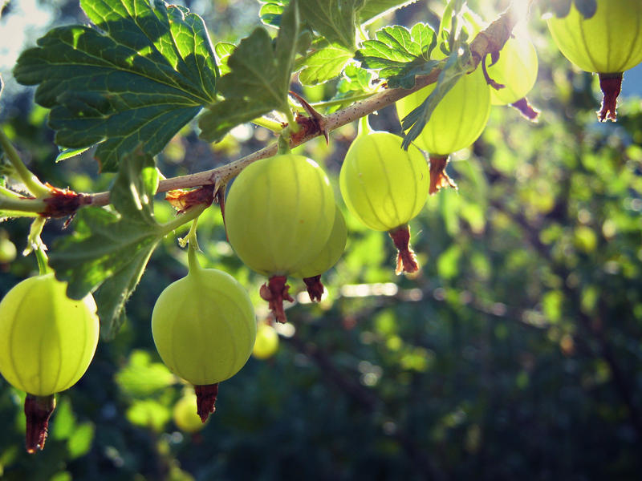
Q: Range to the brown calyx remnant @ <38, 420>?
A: roughly 141 millimeters
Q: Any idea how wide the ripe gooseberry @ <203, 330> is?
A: roughly 17 millimeters
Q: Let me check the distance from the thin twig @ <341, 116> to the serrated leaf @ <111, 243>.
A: roughly 44 millimeters
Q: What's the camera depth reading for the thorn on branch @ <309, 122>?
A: roughly 142 millimeters
